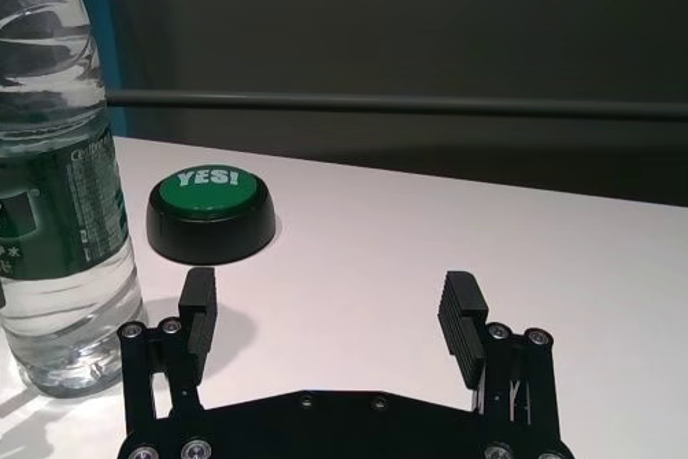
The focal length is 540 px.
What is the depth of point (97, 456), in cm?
22.5
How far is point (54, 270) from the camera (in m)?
0.217
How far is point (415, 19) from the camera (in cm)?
86.1
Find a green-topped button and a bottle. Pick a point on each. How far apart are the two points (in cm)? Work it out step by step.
Green-topped button: pixel (210, 211), depth ≈ 33.3 cm
Bottle: pixel (3, 47), depth ≈ 17.3 cm
Offset across the image ≈ 6.7 cm
Depth offset = 33.3 − 17.3 = 16.0 cm
Total distance = √(offset across the image² + depth offset²) = √(6.7² + 16.0²) = 17.3 cm
